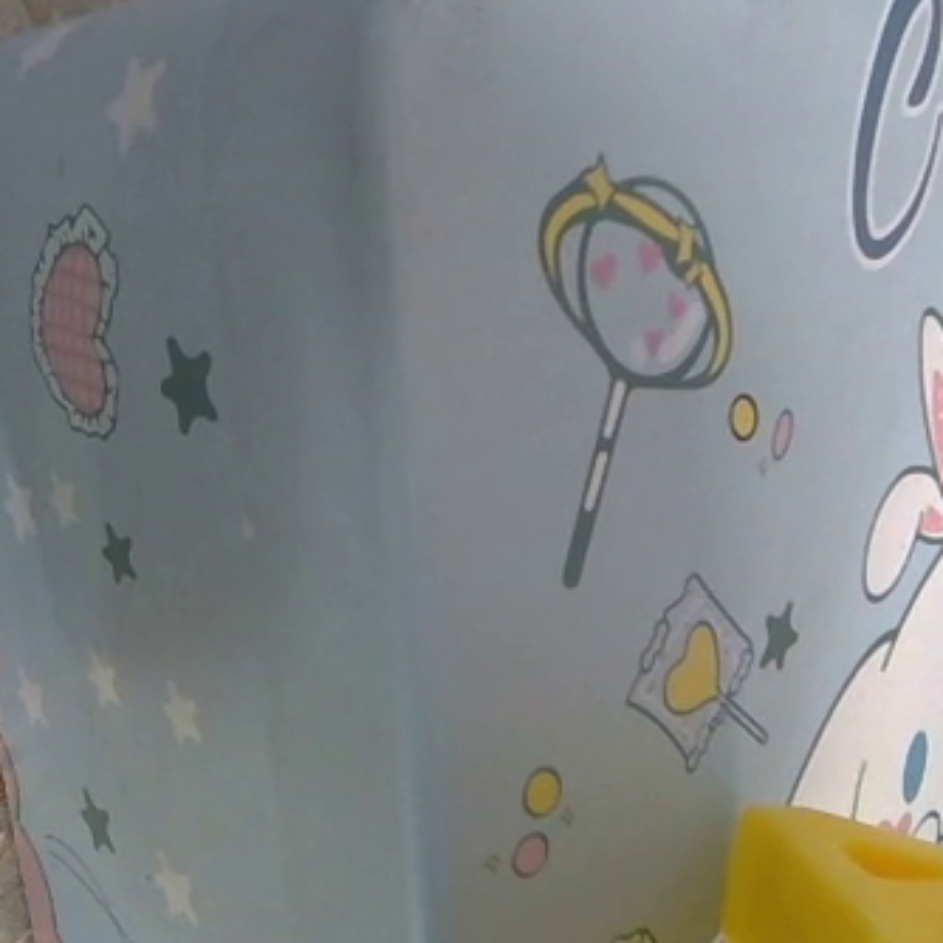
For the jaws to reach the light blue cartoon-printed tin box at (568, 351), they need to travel 0.01m to the right, 0.05m up and 0.01m back.
